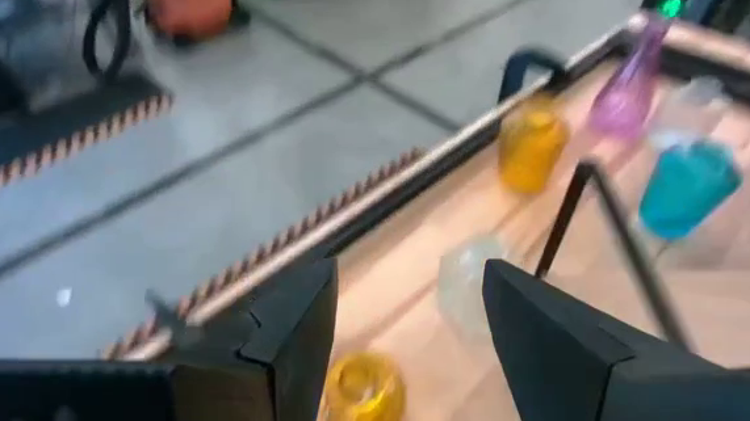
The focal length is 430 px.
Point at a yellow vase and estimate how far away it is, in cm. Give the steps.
Position in the image: (535, 127)
Edges: (500, 127), (559, 157)
Span in the image = sqrt((559 - 500)**2 + (157 - 127)**2) = 66 px
True span ~ 7.2 cm
Depth = focal length * true span / span in the image = 430 * 7.2 / 66 = 46.9 cm
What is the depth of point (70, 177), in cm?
181.5
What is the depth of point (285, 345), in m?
0.06
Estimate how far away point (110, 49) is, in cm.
239.0
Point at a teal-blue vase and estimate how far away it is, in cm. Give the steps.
Position in the image: (695, 179)
Edges: (659, 157), (710, 212)
Span in the image = sqrt((710 - 659)**2 + (212 - 157)**2) = 75 px
True span ~ 7.3 cm
Depth = focal length * true span / span in the image = 430 * 7.3 / 75 = 41.9 cm
